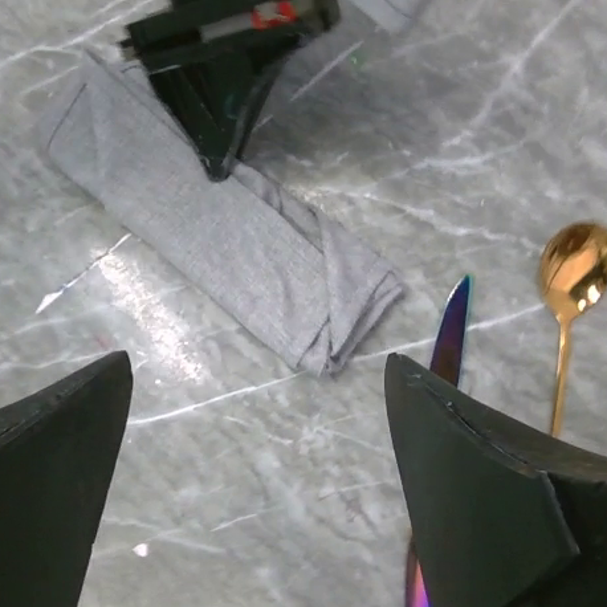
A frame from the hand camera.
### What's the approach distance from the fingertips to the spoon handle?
104 mm ahead.

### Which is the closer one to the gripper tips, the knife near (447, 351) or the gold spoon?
The knife is nearest.

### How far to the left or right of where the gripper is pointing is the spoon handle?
175 mm right, roughly.

